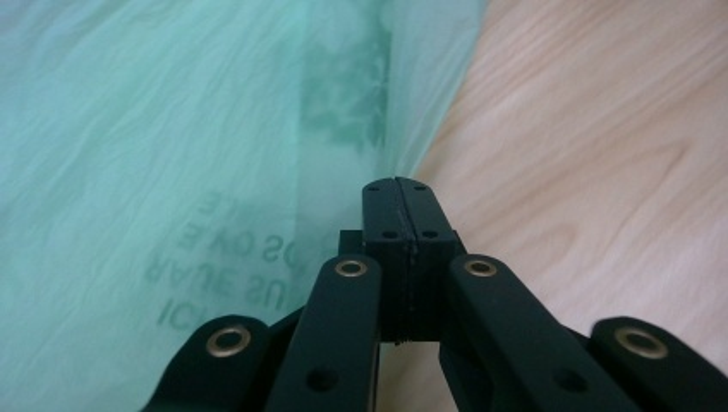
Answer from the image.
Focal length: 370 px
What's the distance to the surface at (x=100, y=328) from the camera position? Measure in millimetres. 101
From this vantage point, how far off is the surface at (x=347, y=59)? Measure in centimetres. 13.5
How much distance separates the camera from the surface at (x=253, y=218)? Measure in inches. 4.4
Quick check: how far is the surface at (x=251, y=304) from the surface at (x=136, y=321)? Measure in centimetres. 3.2
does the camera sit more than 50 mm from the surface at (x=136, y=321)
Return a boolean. true
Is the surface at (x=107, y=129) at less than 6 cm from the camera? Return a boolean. false
